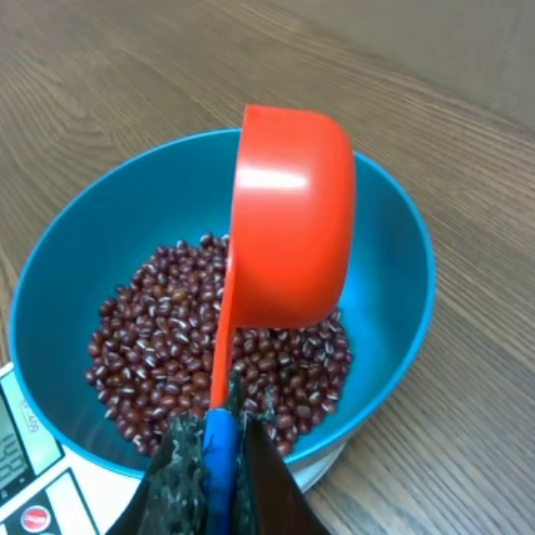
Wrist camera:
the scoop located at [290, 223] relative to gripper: 1.5cm right / 2.9cm up / 4.6cm forward
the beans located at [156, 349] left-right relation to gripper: left
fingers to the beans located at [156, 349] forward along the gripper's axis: 11.0cm
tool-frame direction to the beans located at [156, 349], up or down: down
